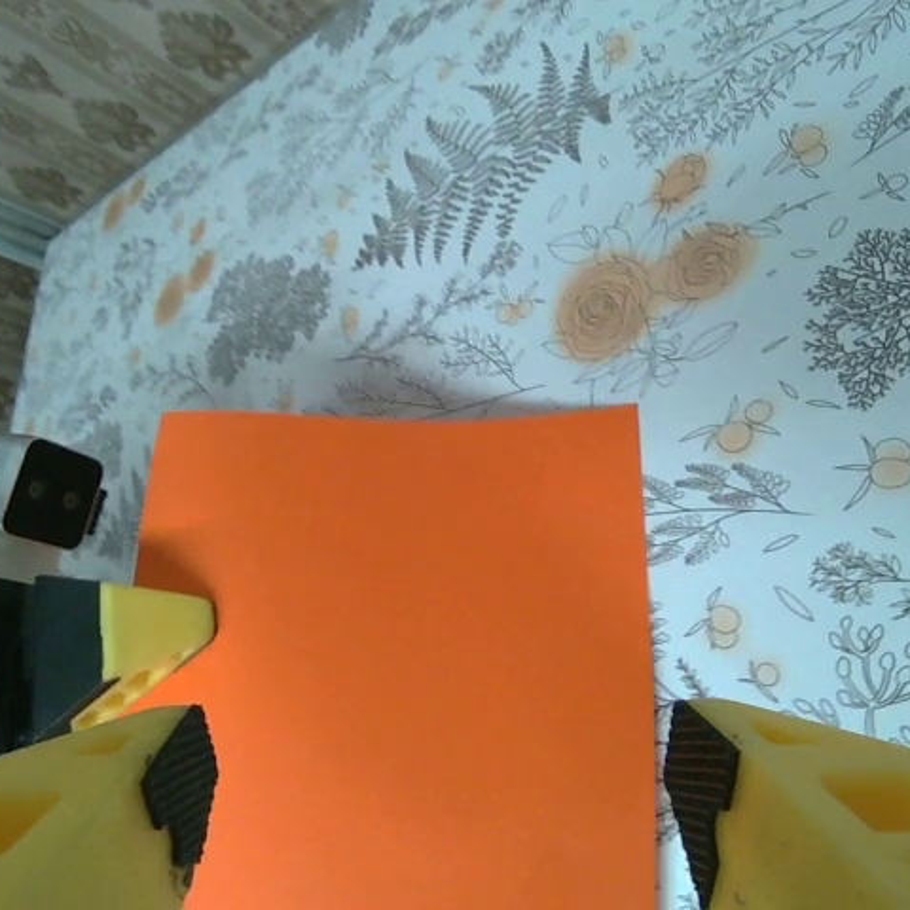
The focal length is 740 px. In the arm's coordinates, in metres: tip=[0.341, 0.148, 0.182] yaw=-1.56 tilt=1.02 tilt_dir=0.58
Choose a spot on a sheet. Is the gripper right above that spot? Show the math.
Sheet: at (408, 607)
Going straight down, the gripper lands at: (822, 730)
Gap right in the image ≈ -0.119 m
Gap up in the image ≈ 0.044 m
Image right, in the arm's axes = (cos(yaw), sin(yaw)) = (cos(-1.56), sin(-1.56)) = (0.011, -1.000)
Image up, in the arm's axes = (-sin(yaw), cos(yaw)) = (1.000, 0.011)
Move = gap right × image right + gap up × image up = -0.119 × (0.011, -1.000) + 0.044 × (1.000, 0.011) = (0.043, 0.119) m
New position = tip + move = (0.341, 0.148) + (0.043, 0.119) = (0.384, 0.267) m
Length of the move = √(0.043² + 0.119²) = 0.127 m
Lined up (within 0.02 m)? 0.127 ≥ 0.02, so no
